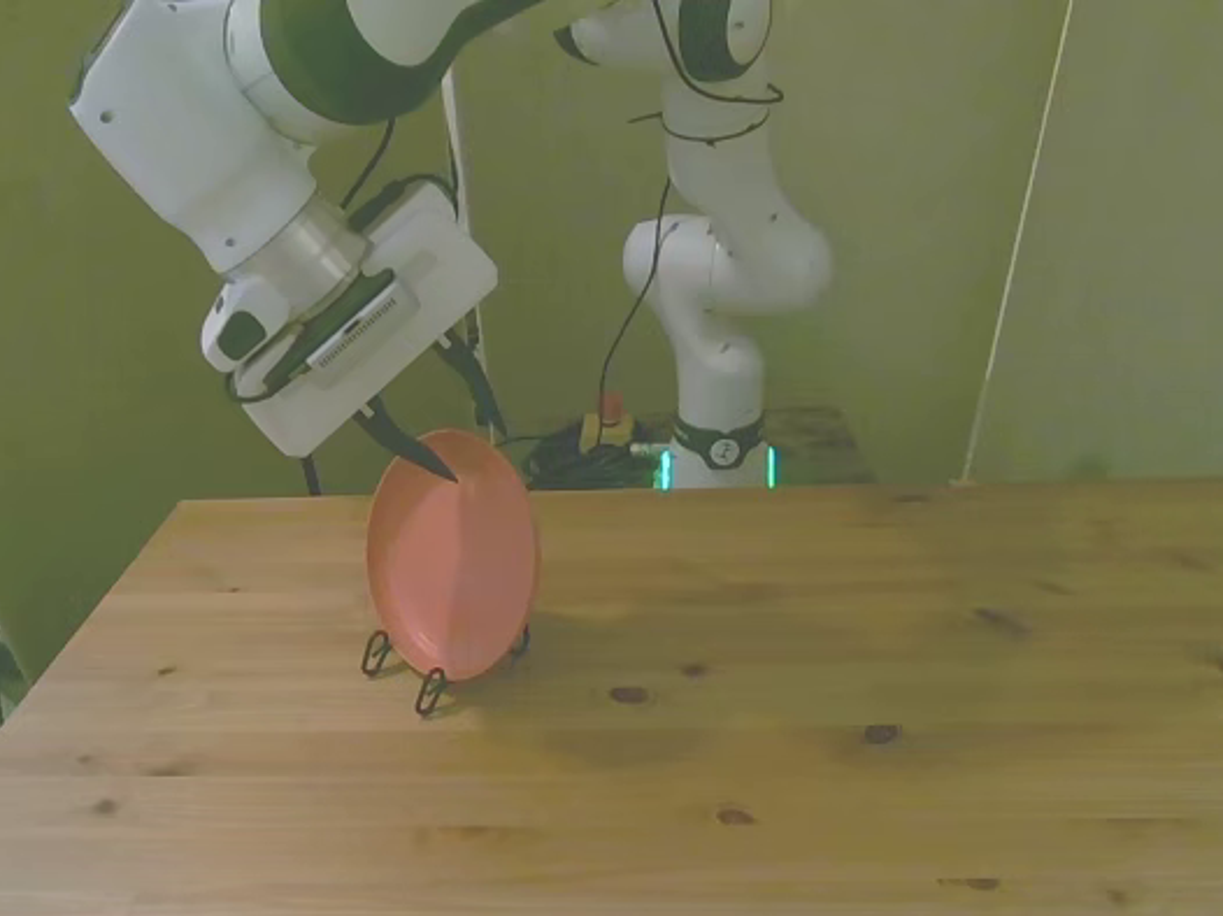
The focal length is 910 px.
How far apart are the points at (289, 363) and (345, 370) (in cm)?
3.7
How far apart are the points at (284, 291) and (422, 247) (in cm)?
9.8
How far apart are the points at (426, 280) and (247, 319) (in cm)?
12.0
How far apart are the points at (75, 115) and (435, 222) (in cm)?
21.0
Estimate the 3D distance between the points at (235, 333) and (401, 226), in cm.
12.7
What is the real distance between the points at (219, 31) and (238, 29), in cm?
2.4
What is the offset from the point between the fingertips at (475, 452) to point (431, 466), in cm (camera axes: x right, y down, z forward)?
-3.1, 1.3, -2.0
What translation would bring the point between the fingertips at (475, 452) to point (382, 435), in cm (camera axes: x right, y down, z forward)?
-6.3, -0.7, -4.6
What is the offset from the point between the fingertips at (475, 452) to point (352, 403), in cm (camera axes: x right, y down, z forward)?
-7.8, -2.6, -7.3
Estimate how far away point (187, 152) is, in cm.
50.8
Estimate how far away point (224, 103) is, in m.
0.516
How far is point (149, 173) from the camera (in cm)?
51.3
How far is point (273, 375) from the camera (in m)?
0.612
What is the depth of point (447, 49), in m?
0.523
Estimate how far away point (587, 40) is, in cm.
82.9
